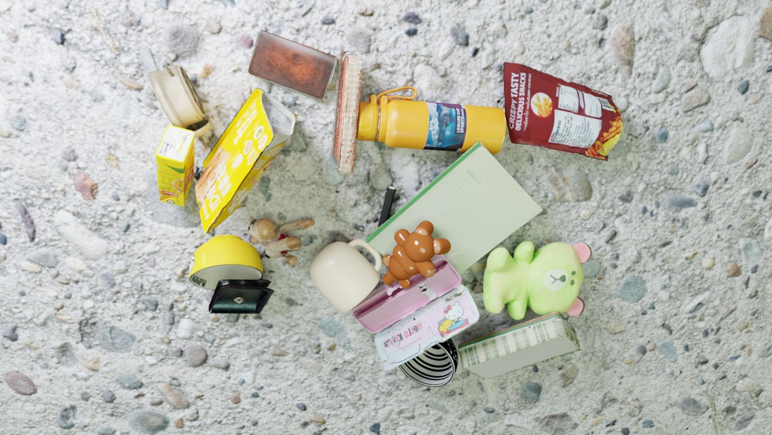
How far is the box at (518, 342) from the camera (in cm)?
102.9
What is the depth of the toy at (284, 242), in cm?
92.8
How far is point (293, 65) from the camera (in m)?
0.841
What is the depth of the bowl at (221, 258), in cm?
91.7
